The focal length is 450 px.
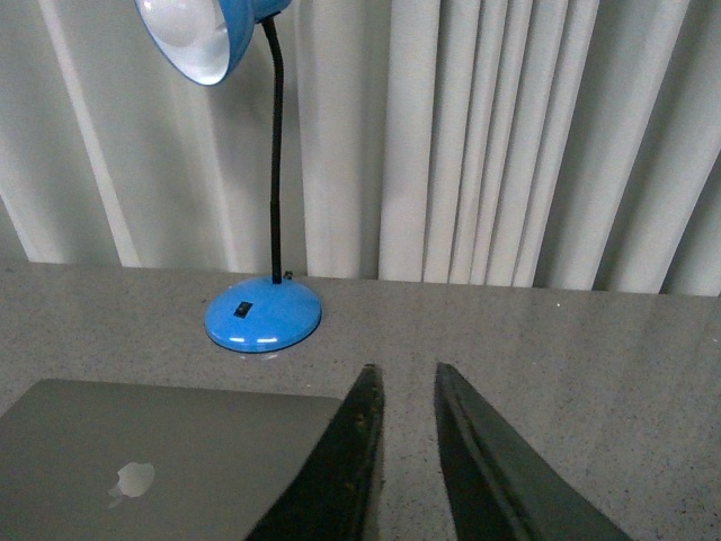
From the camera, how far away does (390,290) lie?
60.8 centimetres

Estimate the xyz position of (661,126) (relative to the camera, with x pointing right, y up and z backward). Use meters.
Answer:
(0.353, 0.175, -0.522)

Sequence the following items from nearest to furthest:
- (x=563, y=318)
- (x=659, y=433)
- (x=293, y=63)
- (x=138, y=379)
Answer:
(x=659, y=433) → (x=138, y=379) → (x=293, y=63) → (x=563, y=318)

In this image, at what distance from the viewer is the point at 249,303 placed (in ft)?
1.71

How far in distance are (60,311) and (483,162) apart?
558mm

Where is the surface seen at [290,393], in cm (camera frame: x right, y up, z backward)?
(-7.1, -11.7, -44.5)

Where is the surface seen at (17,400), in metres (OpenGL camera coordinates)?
(-0.330, -0.120, -0.426)

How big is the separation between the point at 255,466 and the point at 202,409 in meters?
0.09

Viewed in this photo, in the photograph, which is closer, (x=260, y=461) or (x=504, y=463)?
(x=504, y=463)

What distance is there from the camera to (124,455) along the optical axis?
0.37 meters

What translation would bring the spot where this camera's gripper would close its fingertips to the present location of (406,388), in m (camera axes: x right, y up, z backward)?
(0.037, -0.091, -0.351)

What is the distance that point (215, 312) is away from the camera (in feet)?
1.74

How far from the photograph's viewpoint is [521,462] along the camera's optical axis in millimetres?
69

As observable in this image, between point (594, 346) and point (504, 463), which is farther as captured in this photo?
point (594, 346)

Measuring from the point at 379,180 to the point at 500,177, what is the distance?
0.15m

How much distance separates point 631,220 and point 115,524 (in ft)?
2.12

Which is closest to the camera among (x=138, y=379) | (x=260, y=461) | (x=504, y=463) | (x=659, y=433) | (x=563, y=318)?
(x=504, y=463)

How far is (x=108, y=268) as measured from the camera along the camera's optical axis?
25.89 inches

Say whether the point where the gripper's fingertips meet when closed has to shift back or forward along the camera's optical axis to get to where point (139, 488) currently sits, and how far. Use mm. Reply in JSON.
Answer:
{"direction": "forward", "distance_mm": 246}

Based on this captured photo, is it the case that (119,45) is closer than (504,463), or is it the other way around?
(504,463)

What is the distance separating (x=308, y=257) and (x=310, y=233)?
0.130ft

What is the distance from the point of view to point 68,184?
633mm

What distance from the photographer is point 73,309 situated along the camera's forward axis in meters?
0.57

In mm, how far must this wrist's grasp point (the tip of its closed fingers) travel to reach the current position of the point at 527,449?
35

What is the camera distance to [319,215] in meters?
0.59

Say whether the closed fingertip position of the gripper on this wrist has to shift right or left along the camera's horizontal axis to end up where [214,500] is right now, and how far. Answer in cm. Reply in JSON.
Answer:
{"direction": "left", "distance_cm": 12.0}

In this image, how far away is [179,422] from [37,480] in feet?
0.36
